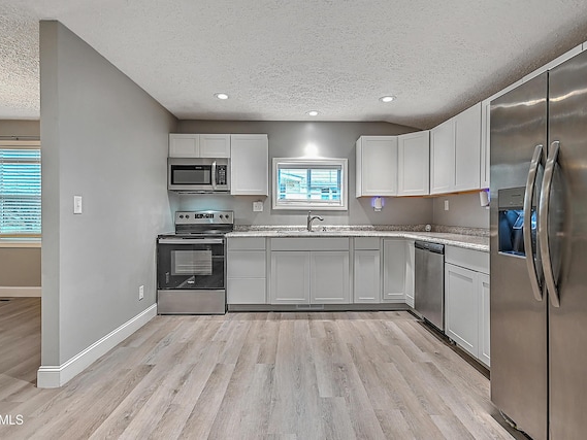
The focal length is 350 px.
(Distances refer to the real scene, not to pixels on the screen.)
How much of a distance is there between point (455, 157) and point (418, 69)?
3.28 feet

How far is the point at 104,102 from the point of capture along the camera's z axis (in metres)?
2.80

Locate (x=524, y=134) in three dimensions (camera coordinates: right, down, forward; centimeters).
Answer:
(105, -39, 159)

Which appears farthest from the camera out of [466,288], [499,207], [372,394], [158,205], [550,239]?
[158,205]

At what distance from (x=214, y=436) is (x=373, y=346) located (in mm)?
1575

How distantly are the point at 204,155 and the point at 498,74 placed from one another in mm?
3123

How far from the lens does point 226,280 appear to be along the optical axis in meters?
3.91

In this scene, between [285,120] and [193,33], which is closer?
[193,33]

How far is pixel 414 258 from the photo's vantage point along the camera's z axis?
371cm

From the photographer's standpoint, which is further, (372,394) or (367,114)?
(367,114)

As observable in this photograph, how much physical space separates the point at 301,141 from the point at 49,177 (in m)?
2.95

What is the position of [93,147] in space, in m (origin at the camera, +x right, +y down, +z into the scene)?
(-1.48, -0.53, 2.64)

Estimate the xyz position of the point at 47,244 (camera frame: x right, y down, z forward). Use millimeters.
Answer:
(-1548, 157, 2252)

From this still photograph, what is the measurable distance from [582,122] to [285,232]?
3219 millimetres

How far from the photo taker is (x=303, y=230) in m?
4.60

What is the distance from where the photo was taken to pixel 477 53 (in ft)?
8.29

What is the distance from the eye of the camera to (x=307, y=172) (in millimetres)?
4658

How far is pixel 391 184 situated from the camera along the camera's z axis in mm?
4321

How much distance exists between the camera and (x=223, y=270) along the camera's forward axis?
153 inches

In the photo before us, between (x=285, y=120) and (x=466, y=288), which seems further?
(x=285, y=120)

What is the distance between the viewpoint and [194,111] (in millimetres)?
4176

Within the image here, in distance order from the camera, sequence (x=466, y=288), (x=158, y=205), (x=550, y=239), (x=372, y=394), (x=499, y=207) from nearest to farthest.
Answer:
(x=550, y=239) → (x=499, y=207) → (x=372, y=394) → (x=466, y=288) → (x=158, y=205)

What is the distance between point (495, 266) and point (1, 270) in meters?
5.65
